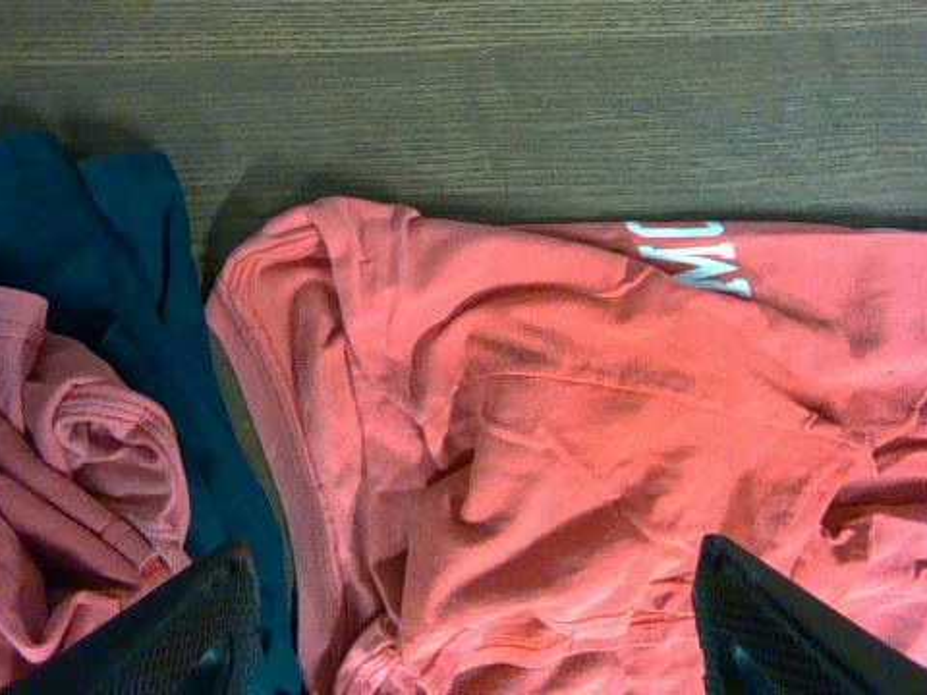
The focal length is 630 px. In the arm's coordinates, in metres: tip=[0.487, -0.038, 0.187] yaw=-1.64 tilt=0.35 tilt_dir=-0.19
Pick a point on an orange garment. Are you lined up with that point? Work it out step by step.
Orange garment: pixel (559, 396)
Where the gripper would land: (460, 379)
Gap right in the picture ≈ 0.043 m
Gap up in the picture ≈ -0.007 m
Picture right, in the arm's axes = (cos(yaw), sin(yaw)) = (cos(-1.64), sin(-1.64)) = (-0.069, -0.998)
Picture up, in the arm's axes = (-sin(yaw), cos(yaw)) = (0.998, -0.069)
Move = gap right × picture right + gap up × picture up = 0.043 × (-0.069, -0.998) + (-0.007) × (0.998, -0.069) = (-0.010, -0.042) m
New position = tip + move = (0.487, -0.038) + (-0.010, -0.042) = (0.477, -0.080) m
Distance to move = √((-0.010)² + (-0.042)²) = 0.043 m
Lined up (within 0.02 m)? 0.043 ≥ 0.02, so no
